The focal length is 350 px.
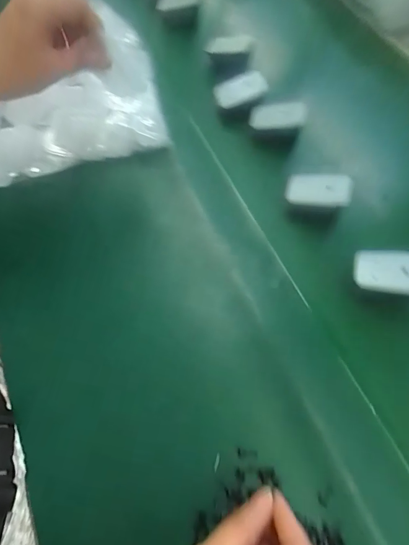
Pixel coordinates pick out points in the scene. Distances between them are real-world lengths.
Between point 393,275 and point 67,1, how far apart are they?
1.236 feet

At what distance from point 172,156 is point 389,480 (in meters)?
0.411

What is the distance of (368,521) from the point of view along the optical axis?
28.1 cm

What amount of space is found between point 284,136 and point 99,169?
0.784 ft

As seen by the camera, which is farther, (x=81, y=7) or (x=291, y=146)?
(x=291, y=146)

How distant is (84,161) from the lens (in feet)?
1.405

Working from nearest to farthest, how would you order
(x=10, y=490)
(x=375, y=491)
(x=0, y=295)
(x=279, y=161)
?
(x=10, y=490)
(x=375, y=491)
(x=0, y=295)
(x=279, y=161)

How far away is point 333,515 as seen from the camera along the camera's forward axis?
0.281 m

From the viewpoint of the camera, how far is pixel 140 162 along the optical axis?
438 millimetres

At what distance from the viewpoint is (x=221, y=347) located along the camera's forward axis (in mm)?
351

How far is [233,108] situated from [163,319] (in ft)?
1.009

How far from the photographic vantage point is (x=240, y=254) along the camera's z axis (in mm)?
385

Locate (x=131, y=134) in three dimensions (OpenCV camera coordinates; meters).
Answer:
(-0.089, -0.168, 0.428)

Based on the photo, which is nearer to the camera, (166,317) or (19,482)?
(19,482)

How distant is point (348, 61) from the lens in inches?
22.96

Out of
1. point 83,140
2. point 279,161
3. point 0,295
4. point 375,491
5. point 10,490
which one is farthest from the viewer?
point 279,161

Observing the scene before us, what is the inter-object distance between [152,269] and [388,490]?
0.993ft

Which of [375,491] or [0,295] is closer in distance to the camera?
[375,491]

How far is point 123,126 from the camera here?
16.67 inches

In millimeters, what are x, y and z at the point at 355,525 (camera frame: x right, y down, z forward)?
(120, 201, 278)

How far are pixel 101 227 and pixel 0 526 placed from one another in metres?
0.279

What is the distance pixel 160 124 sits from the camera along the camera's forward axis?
1.422ft

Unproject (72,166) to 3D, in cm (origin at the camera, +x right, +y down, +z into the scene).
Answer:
(-15.9, -12.8, 42.4)
